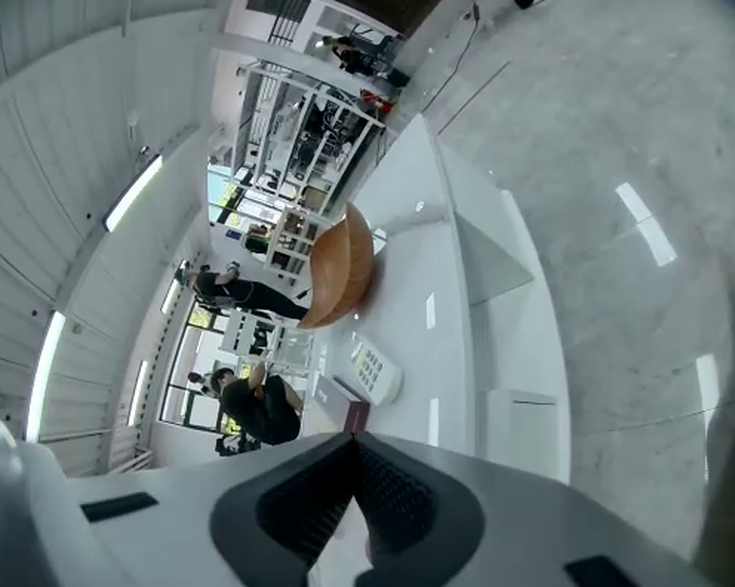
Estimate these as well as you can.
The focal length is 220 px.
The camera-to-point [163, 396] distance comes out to 3.38 m.
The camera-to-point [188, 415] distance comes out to 3.51 m.
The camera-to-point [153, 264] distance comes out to 3.12 m.
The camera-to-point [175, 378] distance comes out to 3.66 m.
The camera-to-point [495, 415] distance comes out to 0.24 m.
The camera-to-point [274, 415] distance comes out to 1.40 m.
